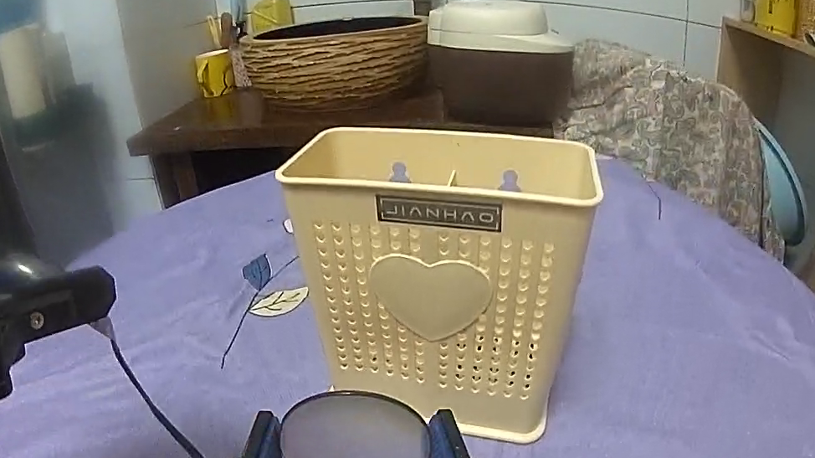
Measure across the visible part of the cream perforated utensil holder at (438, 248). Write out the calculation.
Physical size ~ 13.2 cm
Edge pixels: (293, 230), (573, 301)
Size in the image = sqrt((573 - 293)**2 + (301 - 230)**2) = 289 px
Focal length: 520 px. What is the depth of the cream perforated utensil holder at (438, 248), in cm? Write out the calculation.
Distance from the camera = focal length * physical size / size in the image = 520 * 13.2 / 289 = 23.8 cm
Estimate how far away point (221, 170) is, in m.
1.014
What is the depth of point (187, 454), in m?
0.289
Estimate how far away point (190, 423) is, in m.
0.309
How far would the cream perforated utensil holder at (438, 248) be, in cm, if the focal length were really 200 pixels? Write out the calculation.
Distance from the camera = focal length * physical size / size in the image = 200 * 13.2 / 289 = 9.1 cm
